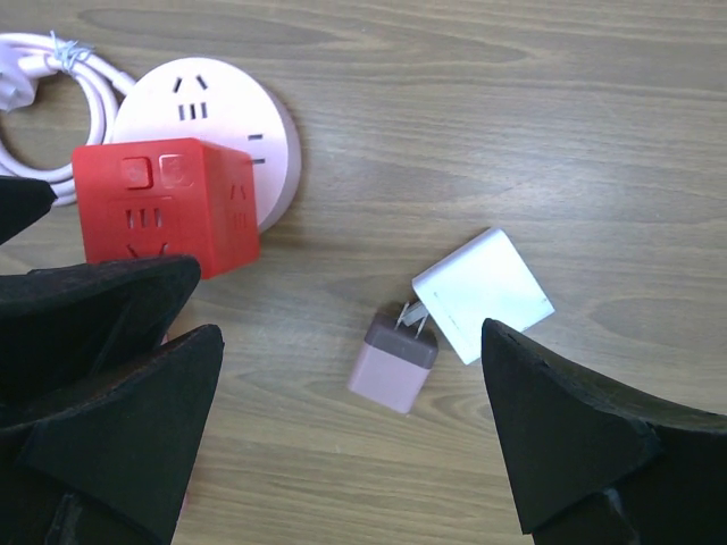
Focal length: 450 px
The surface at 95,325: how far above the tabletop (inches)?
Its height is 5.8 inches.
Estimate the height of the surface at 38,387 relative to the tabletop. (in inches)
It's 6.4 inches up.
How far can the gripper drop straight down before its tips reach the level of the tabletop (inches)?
I'd estimate 4.9 inches.
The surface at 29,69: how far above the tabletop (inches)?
It's 0.8 inches up.
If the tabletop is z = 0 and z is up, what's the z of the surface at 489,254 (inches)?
Its height is 1.3 inches.
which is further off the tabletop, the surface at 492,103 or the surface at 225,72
It's the surface at 225,72.
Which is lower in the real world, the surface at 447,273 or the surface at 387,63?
It's the surface at 387,63.
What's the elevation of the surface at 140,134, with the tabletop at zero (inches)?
It's 1.1 inches up.
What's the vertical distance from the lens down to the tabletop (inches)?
It's 10.5 inches up.
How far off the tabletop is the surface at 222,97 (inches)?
Its height is 1.1 inches.
